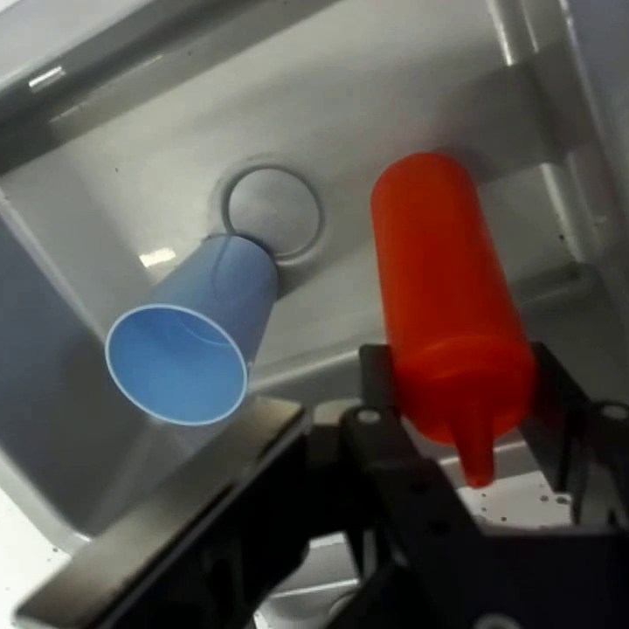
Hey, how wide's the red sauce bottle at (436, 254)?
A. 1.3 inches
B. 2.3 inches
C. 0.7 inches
A. 1.3 inches
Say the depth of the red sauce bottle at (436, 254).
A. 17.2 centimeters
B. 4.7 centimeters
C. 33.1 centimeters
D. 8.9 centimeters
A. 17.2 centimeters
